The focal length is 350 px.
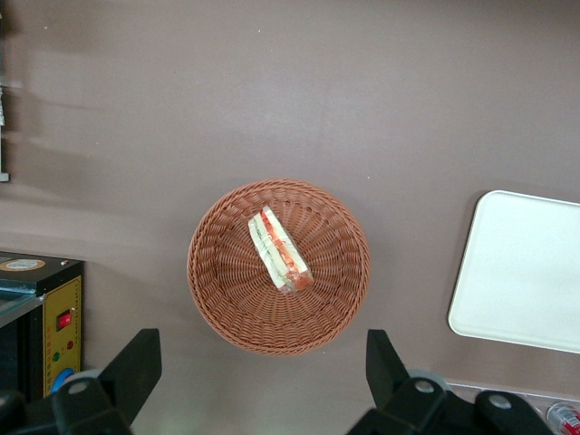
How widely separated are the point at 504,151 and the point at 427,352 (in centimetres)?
37.8

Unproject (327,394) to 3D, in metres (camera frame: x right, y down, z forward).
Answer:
(0.066, 0.325, 0.660)

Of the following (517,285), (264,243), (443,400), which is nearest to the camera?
(443,400)

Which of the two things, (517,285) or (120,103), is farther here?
(517,285)

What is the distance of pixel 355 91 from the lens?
22.25 inches

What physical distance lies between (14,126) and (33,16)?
0.571 ft

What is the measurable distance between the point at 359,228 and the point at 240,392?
15.25 inches

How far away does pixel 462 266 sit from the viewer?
612mm

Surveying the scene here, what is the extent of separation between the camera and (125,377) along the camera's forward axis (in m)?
0.117

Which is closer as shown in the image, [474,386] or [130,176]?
[130,176]

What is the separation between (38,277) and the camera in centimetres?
51.5

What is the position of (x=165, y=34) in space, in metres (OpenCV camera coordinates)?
(-0.201, -0.297, 0.553)

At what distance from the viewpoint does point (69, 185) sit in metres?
0.595

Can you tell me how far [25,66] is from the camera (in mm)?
562

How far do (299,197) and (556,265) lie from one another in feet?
1.535

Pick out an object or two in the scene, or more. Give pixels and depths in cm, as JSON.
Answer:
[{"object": "round reddish-brown basket", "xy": [217, 290], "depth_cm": 60.1}, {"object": "sandwich", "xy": [279, 252], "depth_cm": 51.2}, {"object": "cream tray", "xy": [526, 273], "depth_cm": 61.3}]

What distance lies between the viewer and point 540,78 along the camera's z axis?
1.837ft

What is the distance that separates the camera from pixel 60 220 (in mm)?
605
